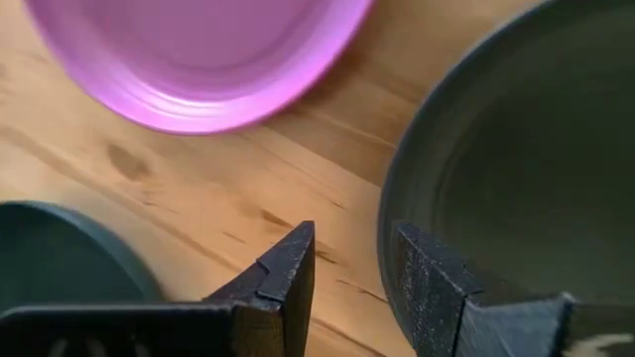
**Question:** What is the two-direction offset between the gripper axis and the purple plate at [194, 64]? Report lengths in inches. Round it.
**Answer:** The gripper should go 3 inches left and 2 inches up.

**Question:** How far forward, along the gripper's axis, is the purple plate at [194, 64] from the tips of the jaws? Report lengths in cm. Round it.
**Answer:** 9 centimetres in the pointing direction.

